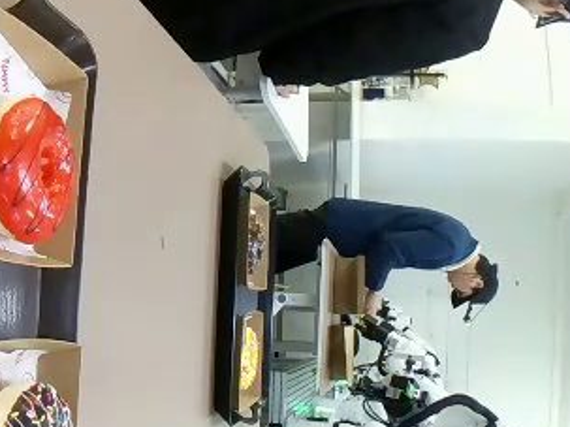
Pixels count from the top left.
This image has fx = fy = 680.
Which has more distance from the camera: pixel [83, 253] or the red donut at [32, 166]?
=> Pixel [83, 253]
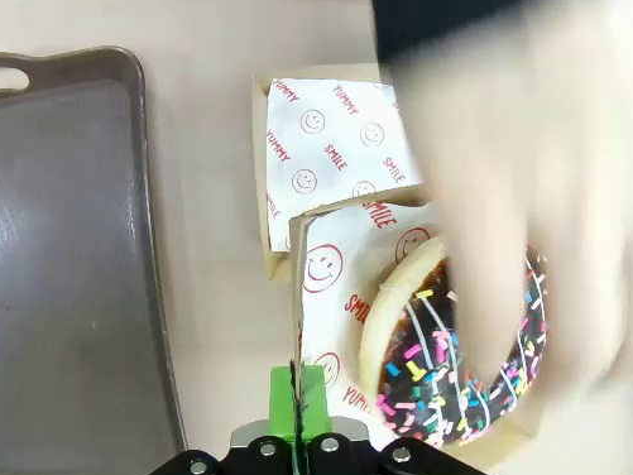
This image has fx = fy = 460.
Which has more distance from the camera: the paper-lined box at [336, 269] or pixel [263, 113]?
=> Pixel [263, 113]
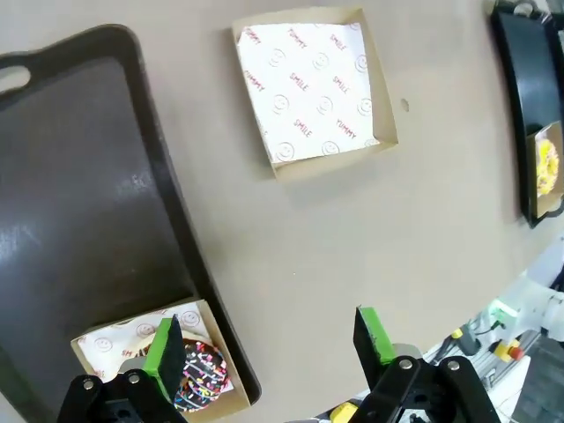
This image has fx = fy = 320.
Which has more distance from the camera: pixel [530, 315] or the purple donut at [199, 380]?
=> Pixel [530, 315]
